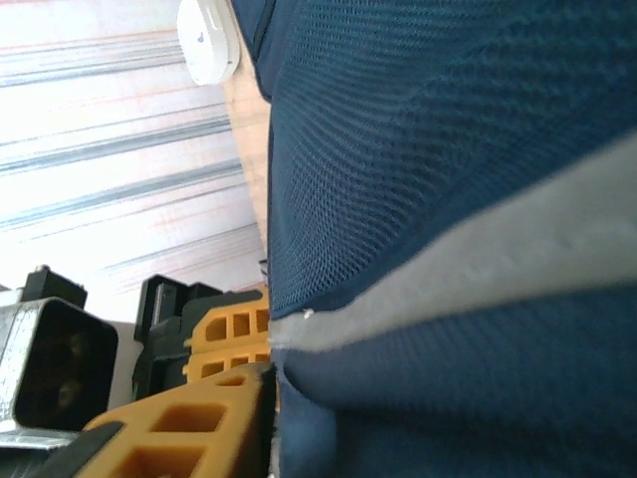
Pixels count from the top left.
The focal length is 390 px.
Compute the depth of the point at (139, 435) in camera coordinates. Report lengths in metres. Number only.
0.060
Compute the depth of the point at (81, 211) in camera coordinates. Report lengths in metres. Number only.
0.600
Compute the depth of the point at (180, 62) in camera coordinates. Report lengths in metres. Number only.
0.628
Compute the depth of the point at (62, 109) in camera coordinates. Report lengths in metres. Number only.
0.570
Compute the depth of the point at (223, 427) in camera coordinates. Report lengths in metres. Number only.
0.062
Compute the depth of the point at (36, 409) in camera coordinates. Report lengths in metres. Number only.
0.115
